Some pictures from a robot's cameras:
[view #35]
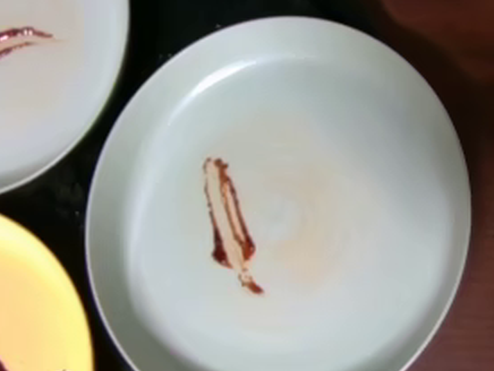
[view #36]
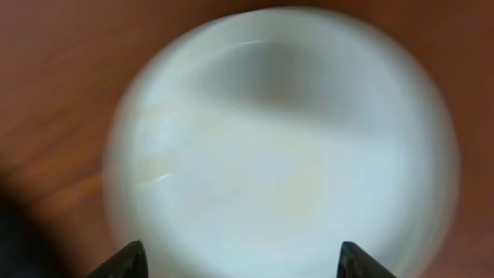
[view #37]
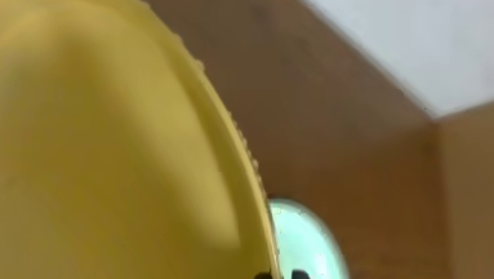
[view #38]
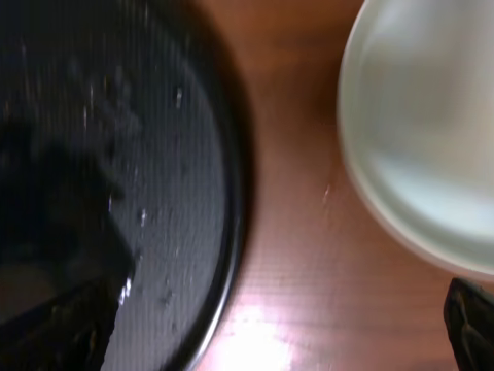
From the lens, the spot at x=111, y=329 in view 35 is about 28.3 cm away.
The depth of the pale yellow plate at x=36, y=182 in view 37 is 13.6 cm.
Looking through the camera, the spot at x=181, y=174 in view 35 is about 30.1 cm away.
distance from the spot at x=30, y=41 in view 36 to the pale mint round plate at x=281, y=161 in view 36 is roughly 21.4 cm
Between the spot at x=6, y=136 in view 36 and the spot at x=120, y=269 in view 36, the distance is 24.8 cm.
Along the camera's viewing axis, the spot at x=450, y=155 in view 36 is 20.5 cm out.
